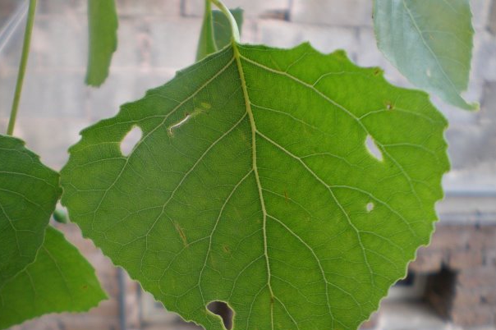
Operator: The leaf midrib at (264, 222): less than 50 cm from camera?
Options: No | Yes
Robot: Yes
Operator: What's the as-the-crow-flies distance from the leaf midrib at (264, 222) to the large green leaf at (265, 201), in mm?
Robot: 4 mm.
